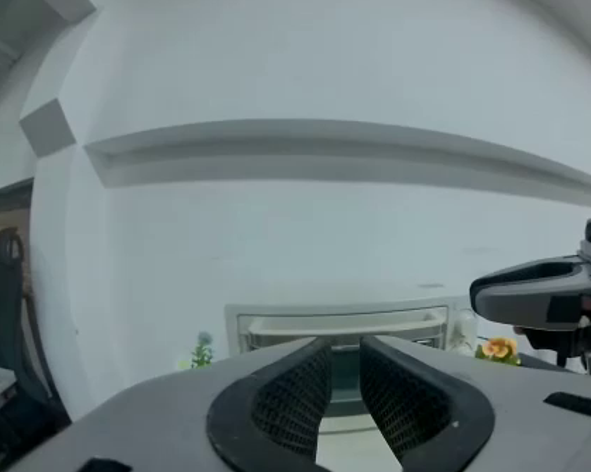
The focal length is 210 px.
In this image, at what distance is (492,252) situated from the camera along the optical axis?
2.229 feet

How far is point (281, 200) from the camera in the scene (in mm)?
774

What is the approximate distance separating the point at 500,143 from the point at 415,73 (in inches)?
16.35

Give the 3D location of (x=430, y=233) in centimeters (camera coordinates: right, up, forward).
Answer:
(51.8, 1.0, 71.4)

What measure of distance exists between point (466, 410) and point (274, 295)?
0.768 metres

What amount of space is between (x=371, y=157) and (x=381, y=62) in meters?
0.348

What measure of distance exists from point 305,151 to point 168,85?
1.891 ft

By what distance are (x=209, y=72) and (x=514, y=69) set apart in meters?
1.299

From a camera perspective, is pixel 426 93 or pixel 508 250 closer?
pixel 426 93

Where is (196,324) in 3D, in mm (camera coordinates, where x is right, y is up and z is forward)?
(-400, -347, 808)

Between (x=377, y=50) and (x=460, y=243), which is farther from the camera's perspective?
(x=460, y=243)

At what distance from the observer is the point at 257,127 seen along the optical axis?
2.233 ft

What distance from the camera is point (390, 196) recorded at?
0.733 metres

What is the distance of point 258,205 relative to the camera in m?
0.782

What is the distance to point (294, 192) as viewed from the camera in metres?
0.770

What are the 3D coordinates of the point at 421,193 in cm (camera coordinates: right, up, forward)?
(47.9, 16.7, 71.9)

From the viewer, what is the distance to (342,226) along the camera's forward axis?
750mm

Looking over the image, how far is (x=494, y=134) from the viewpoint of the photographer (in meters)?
0.528

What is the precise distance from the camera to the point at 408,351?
0.282 ft

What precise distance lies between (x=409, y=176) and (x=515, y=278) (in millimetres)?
702

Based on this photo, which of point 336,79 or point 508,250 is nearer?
point 336,79
